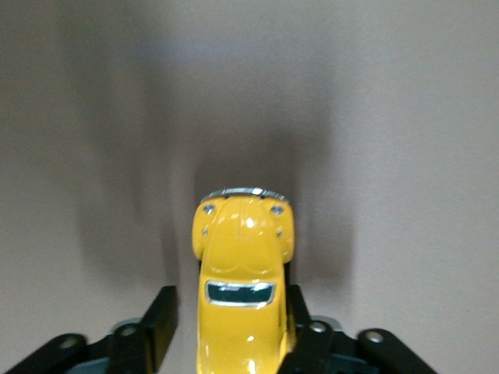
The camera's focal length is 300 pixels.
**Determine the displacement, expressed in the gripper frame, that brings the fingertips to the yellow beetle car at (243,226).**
right 0.7 cm, then up 4.8 cm, then back 3.3 cm

